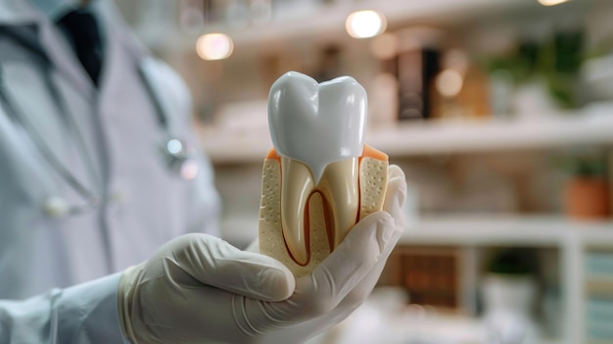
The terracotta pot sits 8.2 feet from the camera.
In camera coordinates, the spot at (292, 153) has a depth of 3.2 feet.
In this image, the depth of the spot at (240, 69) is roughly 11.5 feet.
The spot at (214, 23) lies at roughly 10.7 feet from the camera.
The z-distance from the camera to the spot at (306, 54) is 10.8 feet.
